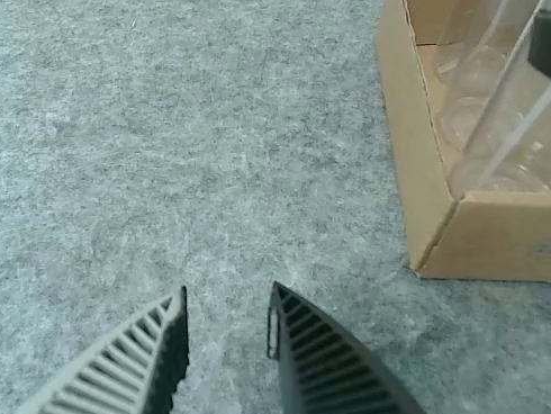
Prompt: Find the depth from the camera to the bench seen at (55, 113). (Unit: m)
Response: 0.251

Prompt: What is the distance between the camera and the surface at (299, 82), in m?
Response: 0.265

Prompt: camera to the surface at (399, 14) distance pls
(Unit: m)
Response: 0.244

